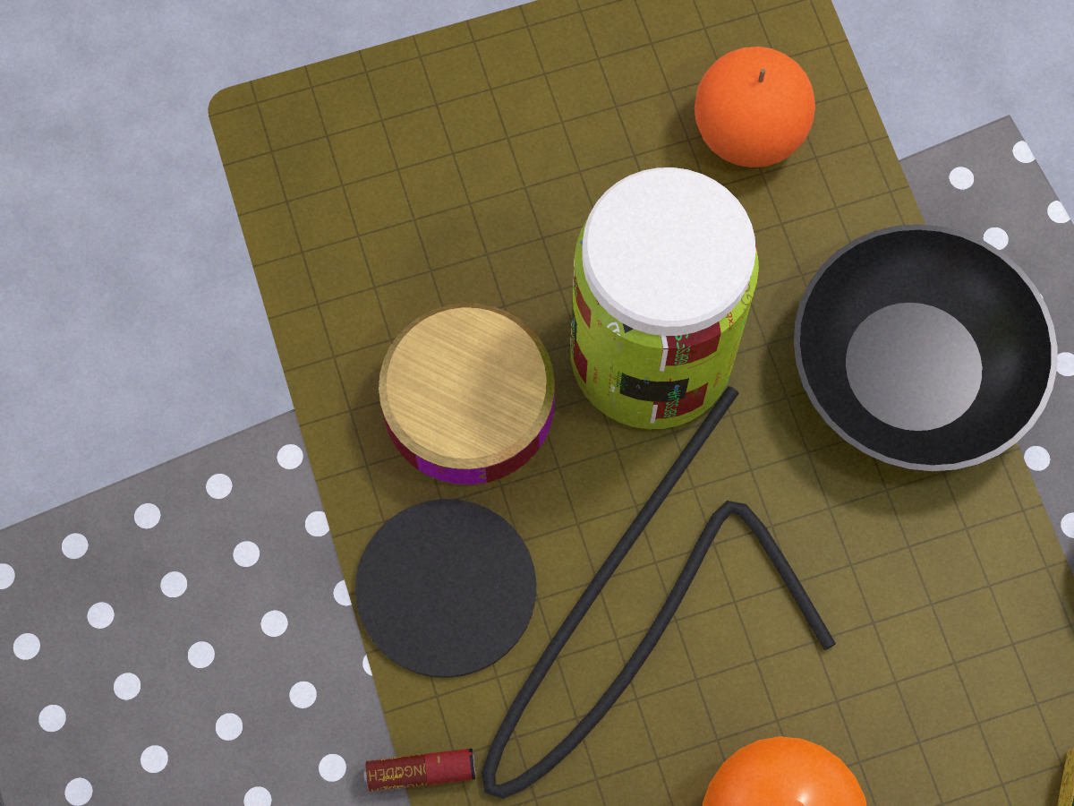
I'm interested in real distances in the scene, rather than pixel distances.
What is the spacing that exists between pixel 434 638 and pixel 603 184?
254mm

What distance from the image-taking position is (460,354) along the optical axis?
2.990 feet

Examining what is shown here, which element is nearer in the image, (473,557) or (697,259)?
(697,259)

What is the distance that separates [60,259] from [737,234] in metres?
1.015

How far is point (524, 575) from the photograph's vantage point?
2.978 feet

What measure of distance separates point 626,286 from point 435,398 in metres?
0.137

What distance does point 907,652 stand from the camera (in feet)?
2.952

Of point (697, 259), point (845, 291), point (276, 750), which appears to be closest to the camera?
point (697, 259)

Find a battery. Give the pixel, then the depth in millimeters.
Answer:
(420, 770), 868 millimeters

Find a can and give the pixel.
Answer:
(467, 393)

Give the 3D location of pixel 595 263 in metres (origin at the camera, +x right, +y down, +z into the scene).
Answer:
(0.025, -0.060, 0.813)

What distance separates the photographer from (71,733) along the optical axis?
34.97 inches

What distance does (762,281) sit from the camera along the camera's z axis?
96.1 centimetres

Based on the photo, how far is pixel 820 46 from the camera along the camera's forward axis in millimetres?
1005

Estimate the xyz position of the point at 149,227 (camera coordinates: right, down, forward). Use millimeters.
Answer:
(-349, -158, 1701)

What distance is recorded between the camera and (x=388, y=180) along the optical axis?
98.0cm

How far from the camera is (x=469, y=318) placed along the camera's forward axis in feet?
3.009

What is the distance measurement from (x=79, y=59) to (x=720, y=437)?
1.027 meters
